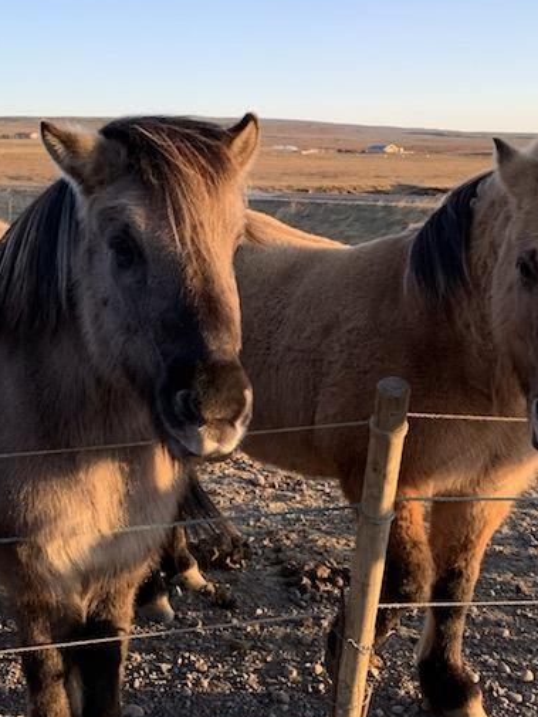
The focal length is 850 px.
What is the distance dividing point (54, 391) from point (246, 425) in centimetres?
87

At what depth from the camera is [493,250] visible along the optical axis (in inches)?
133

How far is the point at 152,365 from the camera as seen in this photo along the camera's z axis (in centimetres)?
261

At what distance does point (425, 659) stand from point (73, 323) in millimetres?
2209

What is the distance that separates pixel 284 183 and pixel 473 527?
51945mm

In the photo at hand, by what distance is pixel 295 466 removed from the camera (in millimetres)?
4397

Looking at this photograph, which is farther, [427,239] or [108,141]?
[427,239]

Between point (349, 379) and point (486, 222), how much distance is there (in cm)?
93

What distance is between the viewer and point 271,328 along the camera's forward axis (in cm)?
449

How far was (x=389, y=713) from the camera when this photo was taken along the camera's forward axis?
12.7 feet

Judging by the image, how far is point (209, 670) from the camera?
4127 mm

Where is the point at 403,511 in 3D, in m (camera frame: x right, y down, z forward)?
(0.58, 0.66, 3.61)

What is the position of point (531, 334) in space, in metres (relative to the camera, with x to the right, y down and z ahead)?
(0.95, -0.09, 3.01)

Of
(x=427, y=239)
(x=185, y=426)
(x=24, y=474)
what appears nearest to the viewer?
(x=185, y=426)

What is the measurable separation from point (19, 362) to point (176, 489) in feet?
2.55

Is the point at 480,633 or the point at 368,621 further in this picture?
the point at 480,633

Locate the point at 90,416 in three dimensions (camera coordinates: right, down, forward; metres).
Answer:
(-0.63, 0.20, 3.01)

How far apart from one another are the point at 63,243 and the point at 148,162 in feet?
1.61

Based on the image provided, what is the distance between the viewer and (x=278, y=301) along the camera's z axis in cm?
457

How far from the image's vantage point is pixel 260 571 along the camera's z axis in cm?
517

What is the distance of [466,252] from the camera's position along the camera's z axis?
11.7 ft

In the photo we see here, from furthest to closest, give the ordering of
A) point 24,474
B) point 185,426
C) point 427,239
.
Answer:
point 427,239
point 24,474
point 185,426

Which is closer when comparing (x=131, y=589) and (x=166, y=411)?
(x=166, y=411)
